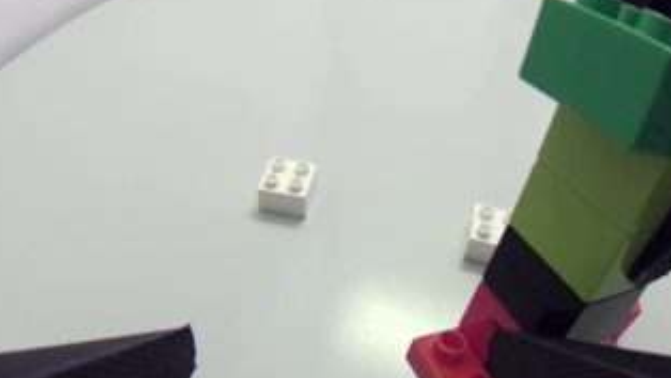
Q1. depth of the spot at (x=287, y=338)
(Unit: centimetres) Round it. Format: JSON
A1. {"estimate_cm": 25}

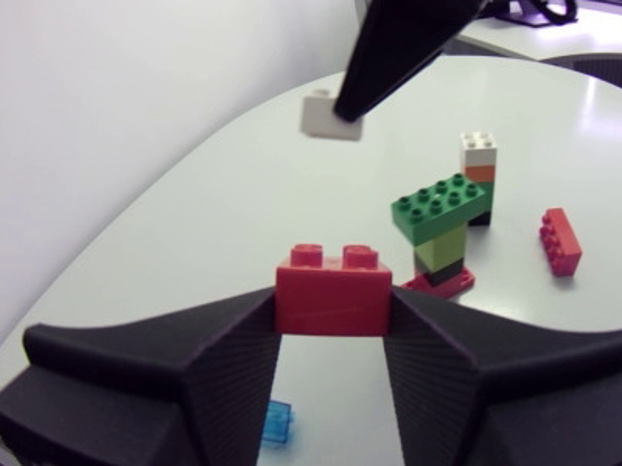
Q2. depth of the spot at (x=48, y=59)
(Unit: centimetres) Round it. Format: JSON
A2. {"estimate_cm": 38}

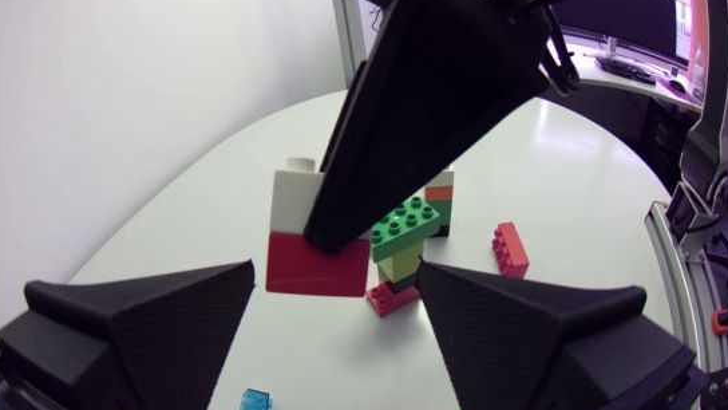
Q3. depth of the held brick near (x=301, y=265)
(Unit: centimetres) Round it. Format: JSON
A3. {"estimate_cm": 9}

